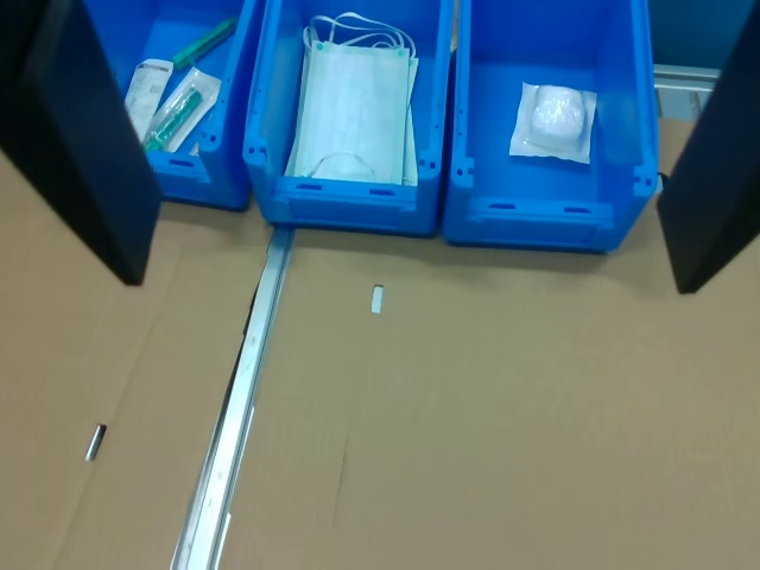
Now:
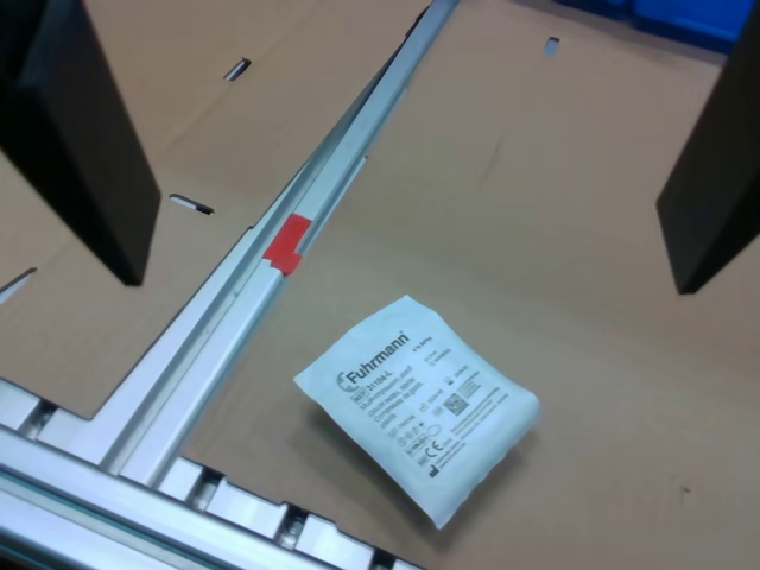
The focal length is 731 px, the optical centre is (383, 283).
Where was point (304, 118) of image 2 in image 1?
[167, 483]
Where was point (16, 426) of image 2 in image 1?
out of view
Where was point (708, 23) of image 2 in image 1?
[510, 237]
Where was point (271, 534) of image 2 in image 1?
out of view
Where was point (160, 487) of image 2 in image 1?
out of view
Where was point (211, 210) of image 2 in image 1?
out of view
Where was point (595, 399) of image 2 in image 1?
out of view
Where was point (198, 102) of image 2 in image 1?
[68, 500]
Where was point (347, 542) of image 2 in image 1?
out of view
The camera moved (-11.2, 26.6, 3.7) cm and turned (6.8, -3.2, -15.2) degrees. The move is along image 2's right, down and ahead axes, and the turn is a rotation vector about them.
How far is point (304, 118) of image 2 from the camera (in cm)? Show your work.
In image 1: (167, 483)
Lens distortion: small
Without the rotation = (167, 483) rotated by (-6.8, 3.2, 15.2) degrees = (147, 514)
Disparity in y = 514 - 118 = 396 px
Pixels from centre = 514 - 283 = 231 px
Depth = (focal length * move down - pixels from centre * move ahead) / disparity = (731 * 26.6 - 231 * 3.7) / 396 = (19444.6 - 854.7) / 396 = 18589.9 / 396 = 46.9 cm
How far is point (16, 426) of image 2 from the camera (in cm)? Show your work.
In image 1: out of view, so can't triangulate
Estimated depth ≈ 31.7 cm
